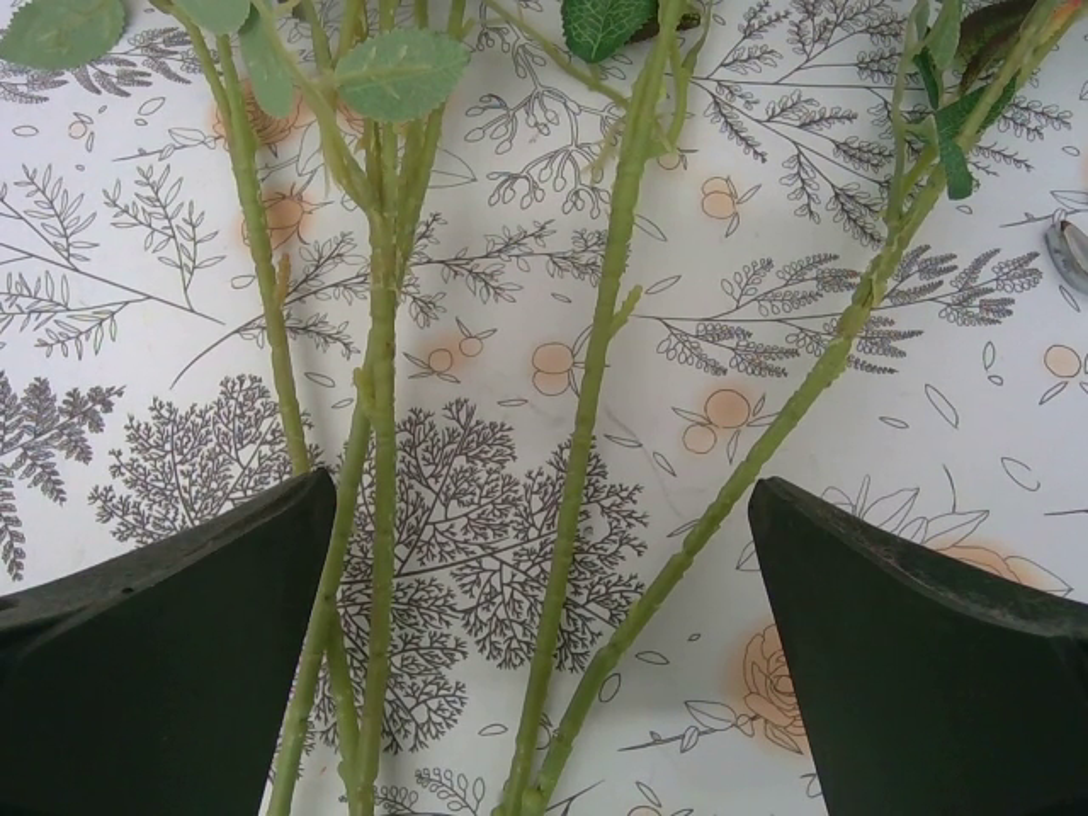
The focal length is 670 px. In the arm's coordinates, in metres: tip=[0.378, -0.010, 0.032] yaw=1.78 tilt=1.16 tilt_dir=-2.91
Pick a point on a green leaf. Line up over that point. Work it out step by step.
Green leaf: at (395, 77)
Spot straight below the gripper: (545, 505)
Gap right in the picture ≈ -0.030 m
Gap up in the picture ≈ 0.085 m
Picture right, in the arm's axes = (cos(yaw), sin(yaw)) = (cos(1.78), sin(1.78)) = (-0.208, 0.978)
Picture up, in the arm's axes = (-sin(yaw), cos(yaw)) = (-0.978, -0.208)
Move = gap right * picture right + gap up * picture up = -0.030 * (-0.208, 0.978) + 0.085 * (-0.978, -0.208) = (-0.077, -0.047) m
Goal = tip + move = (0.378, -0.010) + (-0.077, -0.047) = (0.301, -0.057) m
Length of the move = sqrt((-0.077)^2 + (-0.047)^2) = 0.090 m
Already lined up (within 0.02 m)? 0.090 >= 0.02, so no
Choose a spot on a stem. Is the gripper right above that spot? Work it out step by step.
Stem: at (648, 85)
Spot straight below the gripper: (545, 505)
Gap right in the picture ≈ 0.028 m
Gap up in the picture ≈ 0.109 m
Picture right, in the arm's axes = (cos(yaw), sin(yaw)) = (cos(1.78), sin(1.78)) = (-0.208, 0.978)
Picture up, in the arm's axes = (-sin(yaw), cos(yaw)) = (-0.978, -0.208)
Move = gap right * picture right + gap up * picture up = 0.028 * (-0.208, 0.978) + 0.109 * (-0.978, -0.208) = (-0.112, 0.005) m
Goal = tip + move = (0.378, -0.010) + (-0.112, 0.005) = (0.266, -0.005) m
Length of the move = sqrt((-0.112)^2 + 0.005^2) = 0.112 m
Lined up (within 0.02 m)? 0.112 >= 0.02, so no
